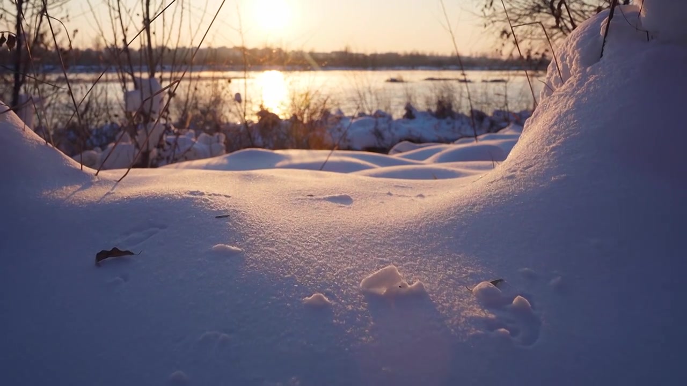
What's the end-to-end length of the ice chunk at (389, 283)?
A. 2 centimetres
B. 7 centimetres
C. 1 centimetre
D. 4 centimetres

B

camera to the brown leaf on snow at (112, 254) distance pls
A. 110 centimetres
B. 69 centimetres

B

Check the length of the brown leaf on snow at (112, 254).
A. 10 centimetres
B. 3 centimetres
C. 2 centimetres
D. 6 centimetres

D

